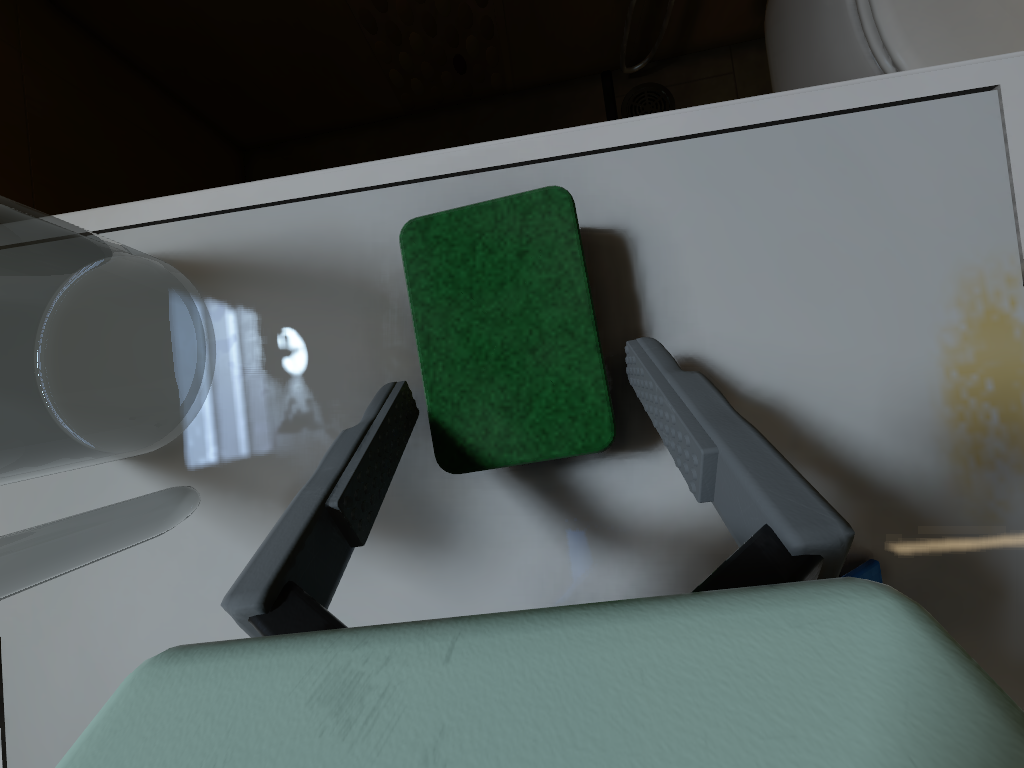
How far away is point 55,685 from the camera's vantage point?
18.0cm

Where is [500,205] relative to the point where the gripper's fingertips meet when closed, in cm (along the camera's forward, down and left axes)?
(-0.8, -6.1, 0.6)

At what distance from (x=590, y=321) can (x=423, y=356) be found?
0.197 ft

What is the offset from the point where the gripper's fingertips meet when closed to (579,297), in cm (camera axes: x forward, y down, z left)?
(-1.2, -2.8, -2.1)

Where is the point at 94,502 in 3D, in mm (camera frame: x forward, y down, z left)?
(180, 59, 209)

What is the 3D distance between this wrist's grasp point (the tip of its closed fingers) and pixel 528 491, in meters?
0.053

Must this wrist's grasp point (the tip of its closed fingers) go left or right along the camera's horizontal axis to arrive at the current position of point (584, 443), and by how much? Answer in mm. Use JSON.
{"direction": "right", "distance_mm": 23}

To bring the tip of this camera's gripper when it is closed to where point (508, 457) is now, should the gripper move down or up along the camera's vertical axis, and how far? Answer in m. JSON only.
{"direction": "down", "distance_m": 0.027}

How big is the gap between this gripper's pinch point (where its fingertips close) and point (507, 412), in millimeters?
16

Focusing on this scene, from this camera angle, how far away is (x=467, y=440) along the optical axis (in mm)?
127

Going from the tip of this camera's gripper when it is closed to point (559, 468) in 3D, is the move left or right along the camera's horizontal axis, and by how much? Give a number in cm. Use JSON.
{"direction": "right", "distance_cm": 1.9}

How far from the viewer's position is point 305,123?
3.426 ft

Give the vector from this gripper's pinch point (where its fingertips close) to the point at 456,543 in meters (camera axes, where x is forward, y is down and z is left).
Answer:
(0.024, 0.073, 0.026)

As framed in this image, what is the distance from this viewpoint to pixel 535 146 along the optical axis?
0.158 metres

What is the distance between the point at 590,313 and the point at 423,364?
0.201ft

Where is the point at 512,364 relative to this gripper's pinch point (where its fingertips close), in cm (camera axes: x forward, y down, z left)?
(-0.9, -0.5, 0.2)

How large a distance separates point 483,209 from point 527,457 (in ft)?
0.291

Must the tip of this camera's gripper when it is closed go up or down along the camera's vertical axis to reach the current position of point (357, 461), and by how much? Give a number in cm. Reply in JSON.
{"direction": "down", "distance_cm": 2.3}

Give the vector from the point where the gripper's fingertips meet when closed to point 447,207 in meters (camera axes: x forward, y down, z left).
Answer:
(0.028, -0.078, 0.031)

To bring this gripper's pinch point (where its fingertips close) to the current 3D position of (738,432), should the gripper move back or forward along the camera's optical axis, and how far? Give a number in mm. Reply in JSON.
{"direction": "back", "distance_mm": 59}
